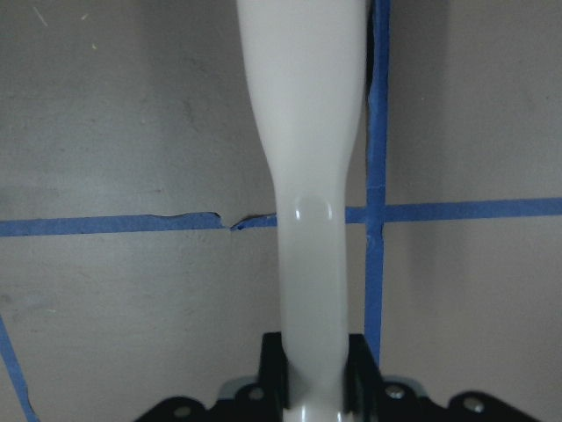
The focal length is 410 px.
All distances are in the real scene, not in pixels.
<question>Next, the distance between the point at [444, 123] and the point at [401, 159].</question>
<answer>~2.6 cm</answer>
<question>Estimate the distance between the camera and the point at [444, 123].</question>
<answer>~19.9 cm</answer>
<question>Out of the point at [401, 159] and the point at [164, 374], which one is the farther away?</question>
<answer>the point at [164, 374]</answer>
